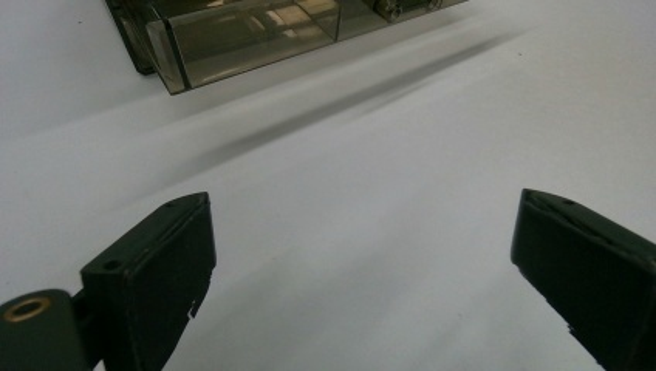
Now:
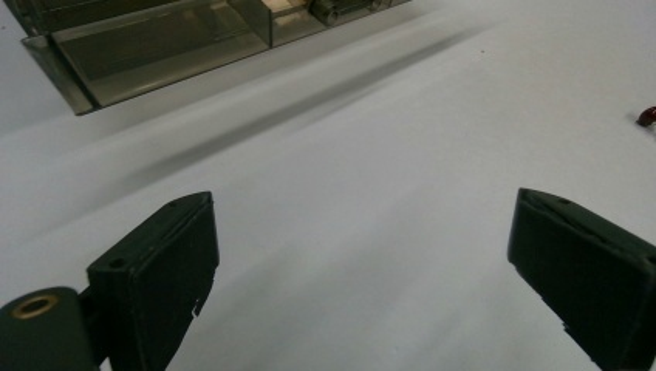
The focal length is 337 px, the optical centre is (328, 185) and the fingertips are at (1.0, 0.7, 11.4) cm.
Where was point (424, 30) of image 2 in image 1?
[463, 34]
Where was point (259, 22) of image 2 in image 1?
[327, 16]
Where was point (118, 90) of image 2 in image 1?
[207, 73]
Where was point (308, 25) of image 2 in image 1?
[370, 22]
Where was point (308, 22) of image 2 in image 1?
[370, 19]
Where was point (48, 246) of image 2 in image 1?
[135, 214]
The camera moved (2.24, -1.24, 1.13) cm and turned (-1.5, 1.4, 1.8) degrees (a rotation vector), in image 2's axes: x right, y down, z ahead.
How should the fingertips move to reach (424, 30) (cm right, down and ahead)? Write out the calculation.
In image 1: (463, 34)
Lens distortion: small
Without the rotation = (463, 34) rotated by (1.5, -1.4, -1.8) degrees = (450, 21)
Shift in x = 450 - 424 = 26 px
Pixels from centre = 450 - 328 = 122 px
Depth = (focal length * move right - pixels from centre * move ahead) / shift = (337 * 2.24 - 122 * 1.13) / 26 = (754.88 - 137.86) / 26 = 617.02 / 26 = 23.7 cm
Right of the camera = (x - centre x) * depth / focal length = (424 - 328) * 23.7 / 337 = 6.8 cm
Down from the camera = (y - centre y) * depth / focal length = (30 - 185) * 23.7 / 337 = -10.9 cm
From the fingertips = (right, down, depth) - fingertips = (6.8, -10.9, 23.7) - (1.0, 0.7, 11.4) = (5.8, -11.6, 12.3) cm
Between the fingers? no
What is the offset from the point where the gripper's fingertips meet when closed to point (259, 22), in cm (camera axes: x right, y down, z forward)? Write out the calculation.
In image 1: (327, 16)
Lens distortion: small
Without the rotation = (327, 16) rotated by (1.5, -1.4, -1.8) degrees = (313, 5)
Shift in x = 313 - 259 = 54 px
Pixels from centre = 313 - 328 = -15 px
Depth = (focal length * move right - pixels from centre * move ahead) / shift = (337 * 2.24 - (-15) * 1.13) / 54 = (754.88 - (-16.95)) / 54 = 771.83 / 54 = 14.3 cm
Right of the camera = (x - centre x) * depth / focal length = (259 - 328) * 14.3 / 337 = -2.9 cm
Down from the camera = (y - centre y) * depth / focal length = (22 - 185) * 14.3 / 337 = -6.9 cm
From the fingertips = (right, down, depth) - fingertips = (-2.9, -6.9, 14.3) - (1.0, 0.7, 11.4) = (-3.9, -7.6, 2.9) cm
Between the fingers? no
